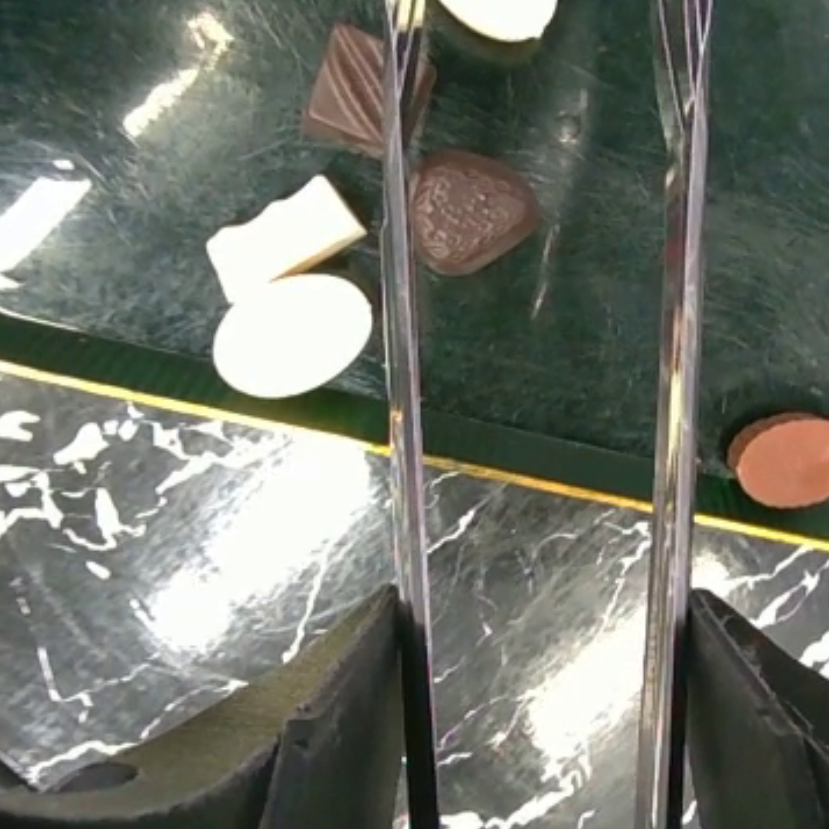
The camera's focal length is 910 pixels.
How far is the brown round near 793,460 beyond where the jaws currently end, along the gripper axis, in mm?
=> 84 millimetres
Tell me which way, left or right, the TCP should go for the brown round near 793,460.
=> right
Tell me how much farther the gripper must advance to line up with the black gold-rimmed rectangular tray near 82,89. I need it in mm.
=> 135 millimetres
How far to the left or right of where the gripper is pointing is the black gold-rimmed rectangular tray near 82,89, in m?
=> left 0.113 metres
